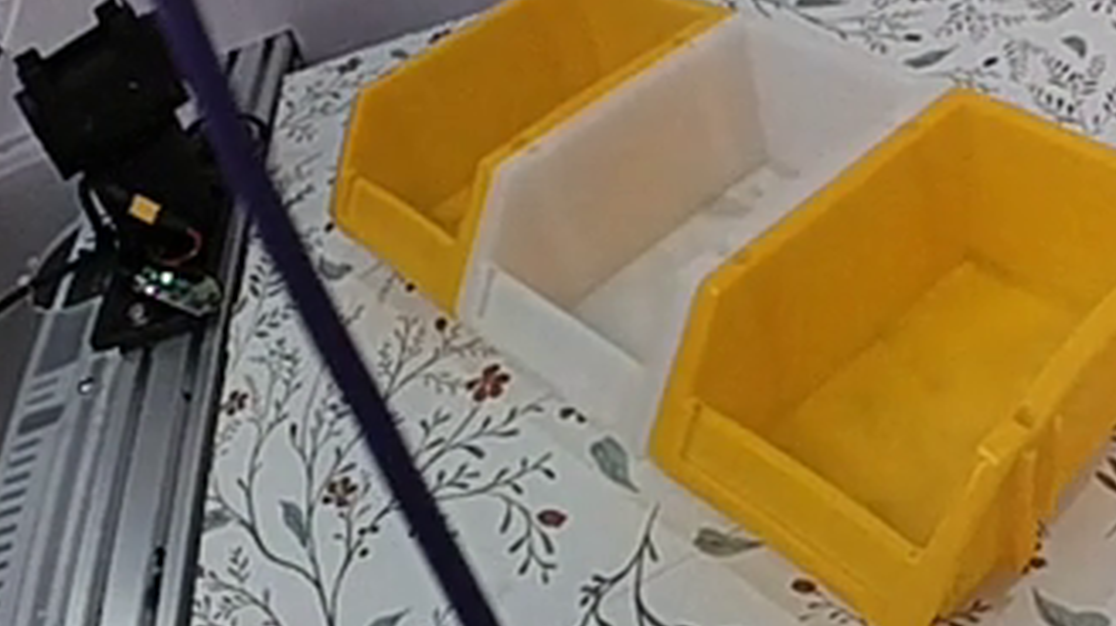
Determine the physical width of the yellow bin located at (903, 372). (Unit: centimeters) 12.9 centimeters
